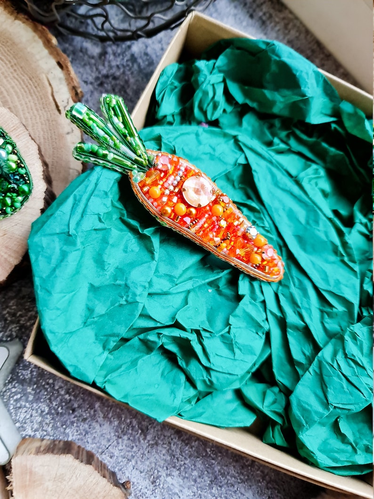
The range from the camera to the green beaded stem seen at (110, 137) is 0.166 m.
Given the spot at pixel (307, 423) and the spot at pixel (106, 75), the farther one from the lens is the spot at pixel (106, 75).
Relative to the camera, the large oval crystal sits at a depth of 0.169 m.
